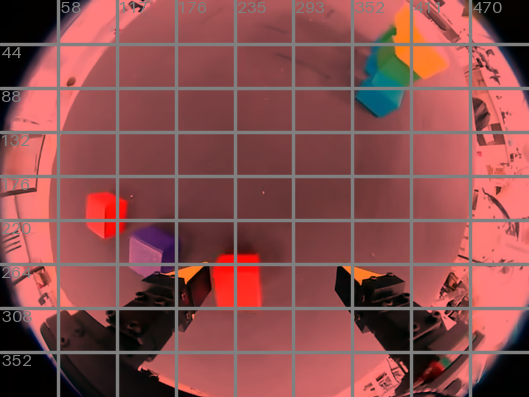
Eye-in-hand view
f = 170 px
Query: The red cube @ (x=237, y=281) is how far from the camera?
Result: 9.9 cm
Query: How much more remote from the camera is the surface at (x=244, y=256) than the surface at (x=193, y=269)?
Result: 3.3 cm
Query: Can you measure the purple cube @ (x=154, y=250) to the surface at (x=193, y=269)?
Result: 3.2 cm
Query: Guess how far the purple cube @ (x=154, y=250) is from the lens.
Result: 9.3 cm
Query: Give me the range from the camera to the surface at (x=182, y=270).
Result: 8.4 cm
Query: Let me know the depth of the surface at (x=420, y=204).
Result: 13.9 cm
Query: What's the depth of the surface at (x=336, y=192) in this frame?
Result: 12.9 cm
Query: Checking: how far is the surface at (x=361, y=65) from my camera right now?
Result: 11.9 cm
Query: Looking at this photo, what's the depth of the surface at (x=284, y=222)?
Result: 12.8 cm
